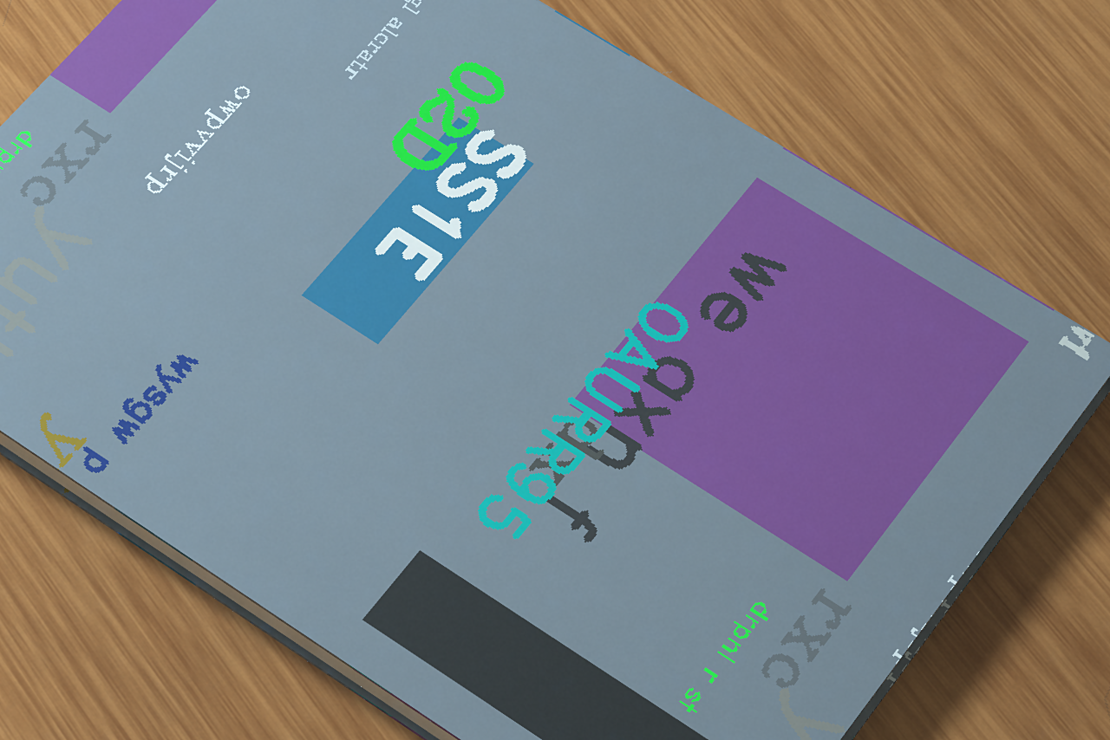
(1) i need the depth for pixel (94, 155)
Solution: It's 777 mm away.
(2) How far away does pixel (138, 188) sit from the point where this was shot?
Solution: Roughly 773 mm from the viewpoint.
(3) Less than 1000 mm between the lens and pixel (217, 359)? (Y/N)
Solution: Y.
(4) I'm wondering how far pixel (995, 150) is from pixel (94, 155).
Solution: Approximately 194 mm.
